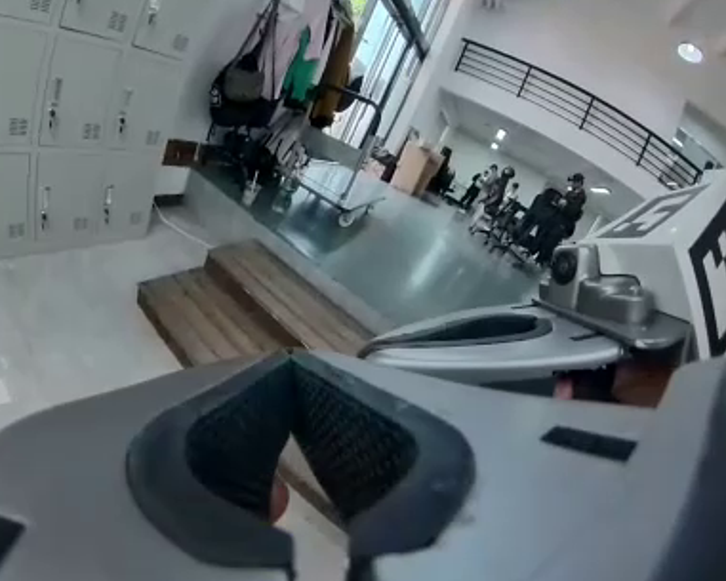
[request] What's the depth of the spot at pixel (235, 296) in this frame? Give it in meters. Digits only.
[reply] 1.20
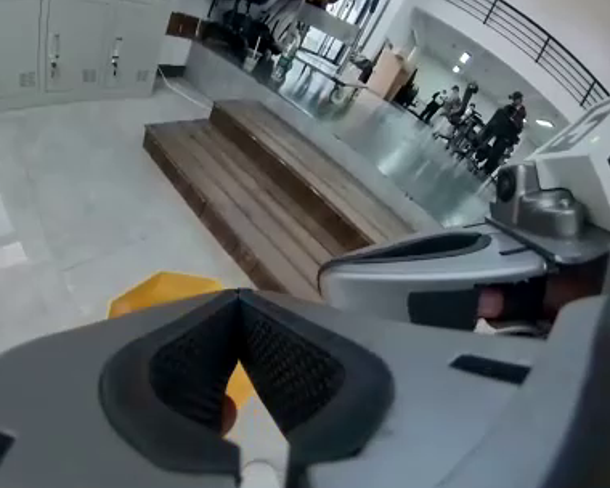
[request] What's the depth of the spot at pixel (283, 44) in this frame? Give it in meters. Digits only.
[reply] 1.48
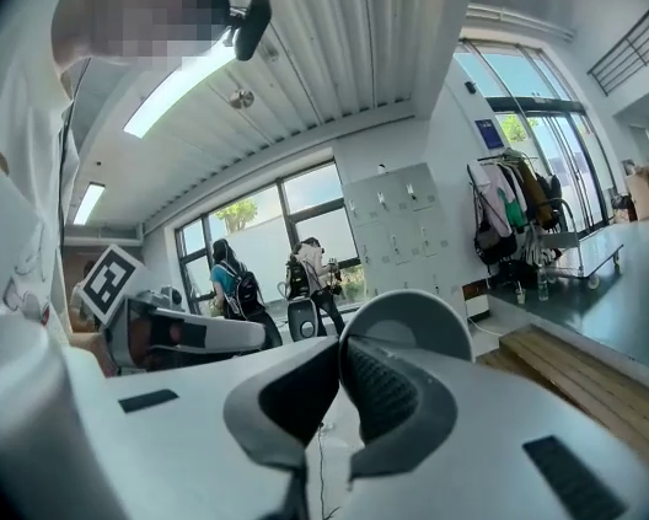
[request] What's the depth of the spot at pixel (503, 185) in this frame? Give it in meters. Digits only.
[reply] 1.32
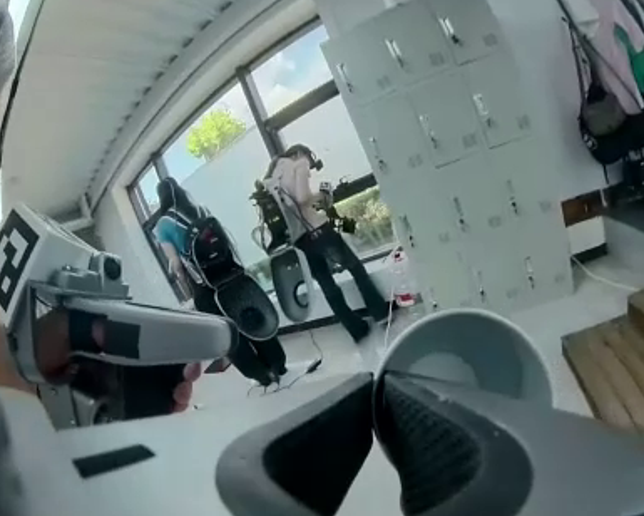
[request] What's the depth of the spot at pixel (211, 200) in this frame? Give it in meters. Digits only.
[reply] 2.96
